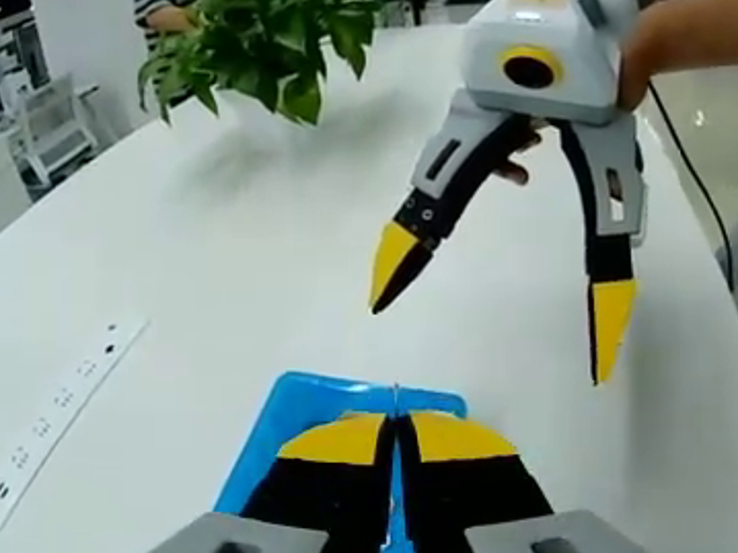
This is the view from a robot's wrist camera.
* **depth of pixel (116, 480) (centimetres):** 27.8
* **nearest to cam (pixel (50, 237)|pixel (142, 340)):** pixel (142, 340)
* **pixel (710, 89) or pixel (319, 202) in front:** pixel (319, 202)
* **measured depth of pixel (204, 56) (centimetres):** 56.5
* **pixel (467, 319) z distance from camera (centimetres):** 36.4
